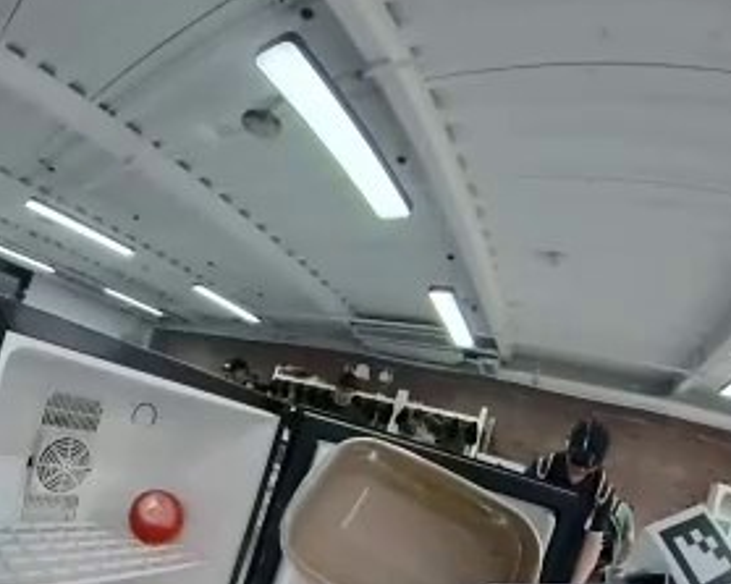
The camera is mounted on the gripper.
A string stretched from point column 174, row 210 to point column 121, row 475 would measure 3.63 m.
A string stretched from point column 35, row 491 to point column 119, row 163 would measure 3.15 m.
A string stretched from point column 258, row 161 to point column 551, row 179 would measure 1.87 m.
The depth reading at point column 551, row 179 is 2.37 m.
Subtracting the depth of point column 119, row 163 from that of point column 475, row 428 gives 1.77 m.
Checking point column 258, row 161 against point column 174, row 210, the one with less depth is point column 258, row 161.
